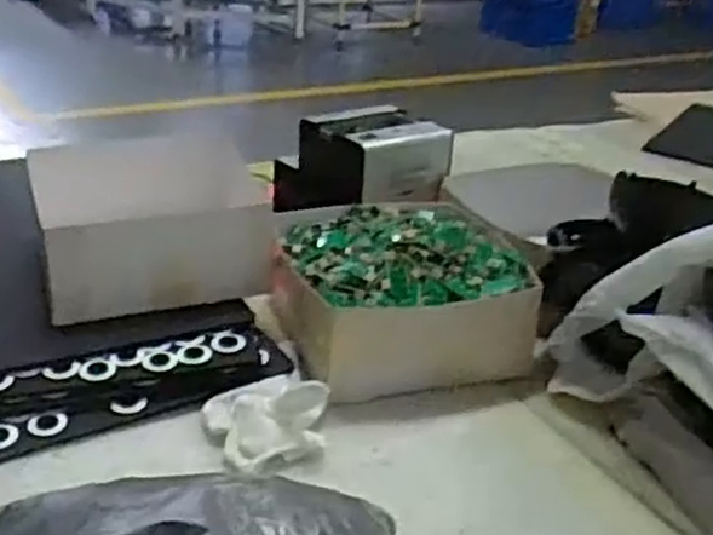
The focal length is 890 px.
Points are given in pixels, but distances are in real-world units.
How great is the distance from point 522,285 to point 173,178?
0.391m

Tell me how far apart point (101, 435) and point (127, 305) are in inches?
5.41

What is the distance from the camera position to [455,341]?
76.2cm

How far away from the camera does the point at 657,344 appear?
67.1cm

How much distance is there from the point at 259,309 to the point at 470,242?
227mm

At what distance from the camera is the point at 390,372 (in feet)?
2.447

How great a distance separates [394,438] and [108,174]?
40.9 centimetres

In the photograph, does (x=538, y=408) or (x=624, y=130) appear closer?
(x=538, y=408)

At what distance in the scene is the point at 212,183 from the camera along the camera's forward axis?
3.196 feet

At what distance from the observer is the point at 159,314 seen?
2.653ft

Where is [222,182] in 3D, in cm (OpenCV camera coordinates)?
(-14.6, -9.3, 96.9)

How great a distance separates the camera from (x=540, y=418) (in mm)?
763

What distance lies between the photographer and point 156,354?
2.405 feet

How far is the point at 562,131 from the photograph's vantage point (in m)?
1.500

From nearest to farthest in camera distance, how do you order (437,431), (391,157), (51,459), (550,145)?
(51,459) < (437,431) < (391,157) < (550,145)

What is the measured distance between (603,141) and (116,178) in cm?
86.2

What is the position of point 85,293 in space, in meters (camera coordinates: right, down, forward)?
(-0.234, 0.022, 0.764)

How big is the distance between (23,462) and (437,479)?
31.4 centimetres

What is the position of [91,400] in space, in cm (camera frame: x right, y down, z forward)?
(-21.0, 10.5, 70.4)

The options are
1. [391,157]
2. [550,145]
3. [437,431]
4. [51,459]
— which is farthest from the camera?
[550,145]

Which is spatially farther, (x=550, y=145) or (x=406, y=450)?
(x=550, y=145)

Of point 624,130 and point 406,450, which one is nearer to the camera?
point 406,450

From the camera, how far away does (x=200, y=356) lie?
739mm
